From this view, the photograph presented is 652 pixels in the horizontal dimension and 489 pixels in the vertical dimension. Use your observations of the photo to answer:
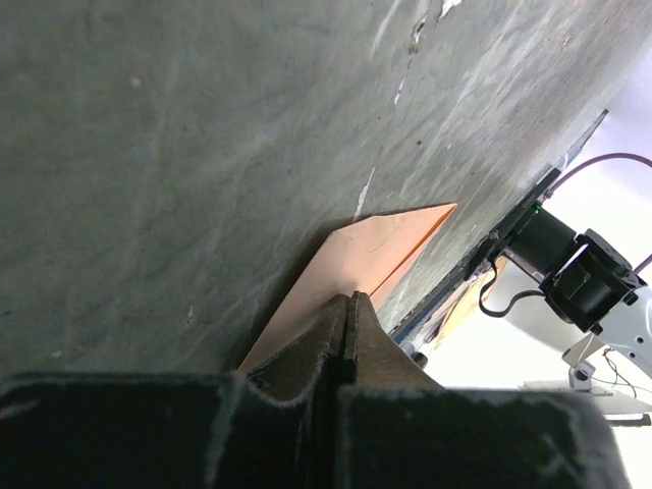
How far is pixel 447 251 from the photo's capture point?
0.28m

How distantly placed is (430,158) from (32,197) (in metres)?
0.10

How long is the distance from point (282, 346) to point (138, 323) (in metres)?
0.07

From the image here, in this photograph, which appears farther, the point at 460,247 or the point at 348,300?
the point at 460,247

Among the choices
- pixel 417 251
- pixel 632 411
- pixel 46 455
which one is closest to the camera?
pixel 46 455

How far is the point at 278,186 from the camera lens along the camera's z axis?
7.6 centimetres

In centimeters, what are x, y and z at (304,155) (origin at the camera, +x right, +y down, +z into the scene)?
(-0.4, -1.5, 7.5)

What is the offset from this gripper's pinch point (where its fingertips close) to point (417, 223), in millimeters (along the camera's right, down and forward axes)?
(26, -26, 12)

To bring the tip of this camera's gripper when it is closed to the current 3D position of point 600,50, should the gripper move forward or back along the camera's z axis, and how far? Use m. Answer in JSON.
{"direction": "forward", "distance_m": 0.080}

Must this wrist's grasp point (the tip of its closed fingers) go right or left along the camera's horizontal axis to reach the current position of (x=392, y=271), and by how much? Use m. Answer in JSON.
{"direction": "right", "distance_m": 0.021}

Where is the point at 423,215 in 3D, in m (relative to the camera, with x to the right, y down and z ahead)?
(0.036, -0.011, 0.161)

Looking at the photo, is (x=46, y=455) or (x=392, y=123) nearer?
(x=46, y=455)

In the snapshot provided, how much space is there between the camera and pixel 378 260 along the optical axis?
0.15 m

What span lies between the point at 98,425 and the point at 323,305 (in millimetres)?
107

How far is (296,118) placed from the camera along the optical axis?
0.07 m

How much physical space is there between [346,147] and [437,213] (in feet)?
0.34

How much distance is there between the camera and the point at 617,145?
25.26 inches

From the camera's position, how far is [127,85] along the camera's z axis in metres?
0.04

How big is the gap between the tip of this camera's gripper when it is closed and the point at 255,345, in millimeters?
41

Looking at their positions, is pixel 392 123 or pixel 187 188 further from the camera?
pixel 392 123

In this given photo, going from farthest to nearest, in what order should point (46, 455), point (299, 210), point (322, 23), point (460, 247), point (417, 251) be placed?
point (460, 247)
point (417, 251)
point (299, 210)
point (322, 23)
point (46, 455)

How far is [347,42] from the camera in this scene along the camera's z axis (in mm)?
64

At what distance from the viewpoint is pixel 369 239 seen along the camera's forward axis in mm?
131

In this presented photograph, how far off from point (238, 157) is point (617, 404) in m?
0.89

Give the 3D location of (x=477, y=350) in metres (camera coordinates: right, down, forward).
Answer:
(0.394, 0.277, 1.111)

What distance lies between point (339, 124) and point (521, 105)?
12.5cm

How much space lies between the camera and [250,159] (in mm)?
65
